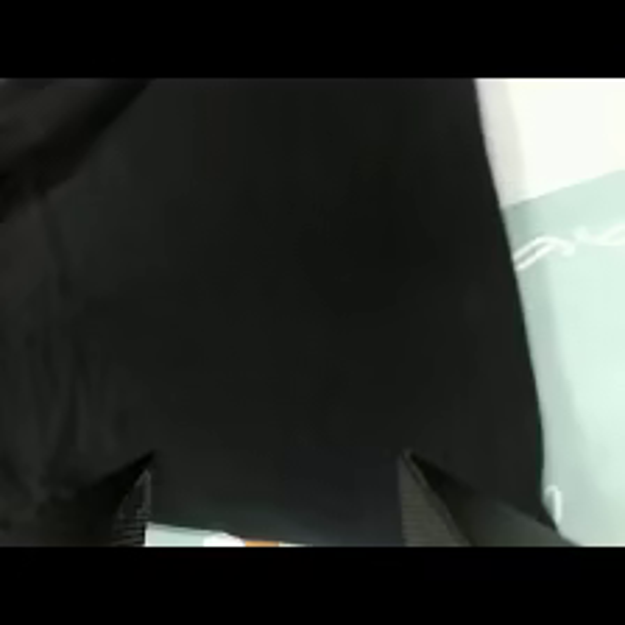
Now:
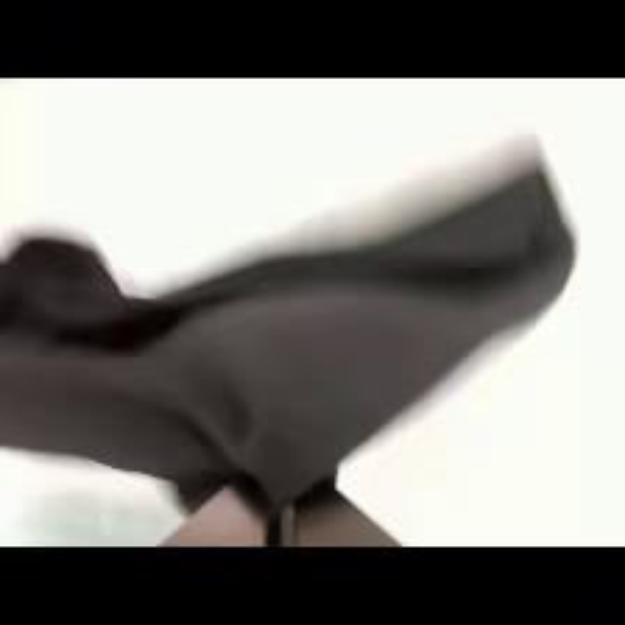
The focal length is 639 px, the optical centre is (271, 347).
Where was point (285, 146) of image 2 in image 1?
out of view
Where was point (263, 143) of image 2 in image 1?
out of view
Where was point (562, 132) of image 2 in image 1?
out of view
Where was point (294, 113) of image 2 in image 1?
out of view
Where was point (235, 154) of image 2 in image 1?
out of view
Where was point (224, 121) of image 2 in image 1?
out of view
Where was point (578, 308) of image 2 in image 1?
out of view
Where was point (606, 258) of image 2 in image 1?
out of view
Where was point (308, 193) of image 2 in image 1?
out of view
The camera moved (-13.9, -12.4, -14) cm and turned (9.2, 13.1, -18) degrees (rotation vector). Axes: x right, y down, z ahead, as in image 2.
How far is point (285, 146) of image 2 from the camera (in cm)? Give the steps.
Same point in image 1: out of view, so can't triangulate
Depth by eye ≈ 50.8 cm
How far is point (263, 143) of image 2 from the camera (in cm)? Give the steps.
Same point in image 1: out of view, so can't triangulate
Depth by eye ≈ 51.8 cm
